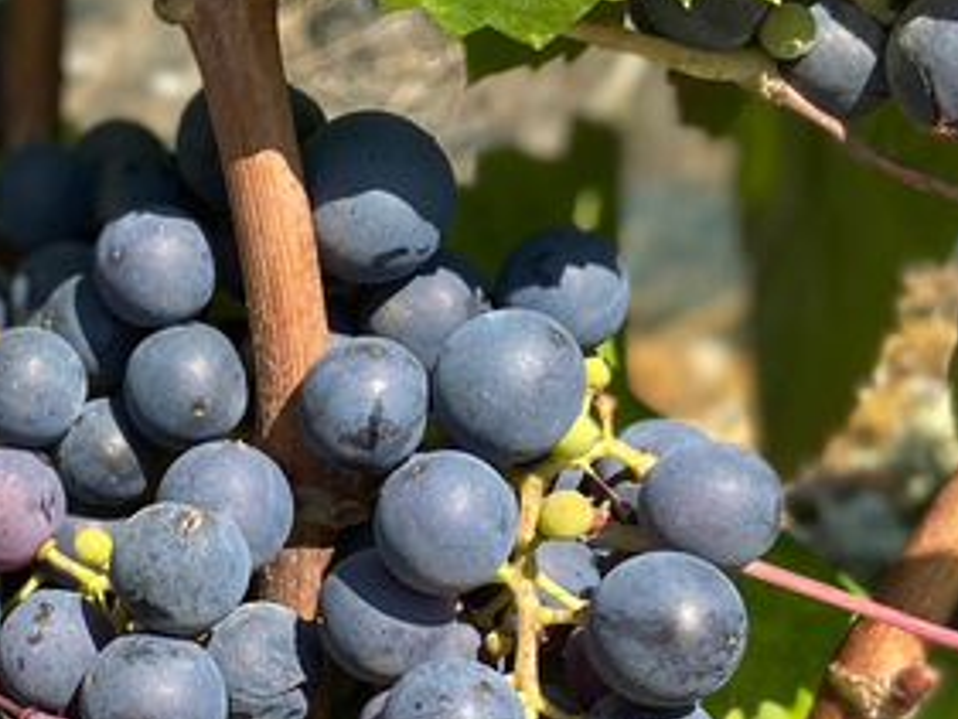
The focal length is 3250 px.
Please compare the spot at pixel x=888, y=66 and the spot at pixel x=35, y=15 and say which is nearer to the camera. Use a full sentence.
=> For the spot at pixel x=888, y=66 versus the spot at pixel x=35, y=15, closer to the camera is the spot at pixel x=888, y=66.
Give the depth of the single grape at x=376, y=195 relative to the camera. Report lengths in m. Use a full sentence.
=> Seen from the camera, the single grape at x=376, y=195 lies at a depth of 0.285 m.
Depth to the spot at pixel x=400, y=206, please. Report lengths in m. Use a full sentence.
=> The spot at pixel x=400, y=206 lies at roughly 0.285 m from the camera.
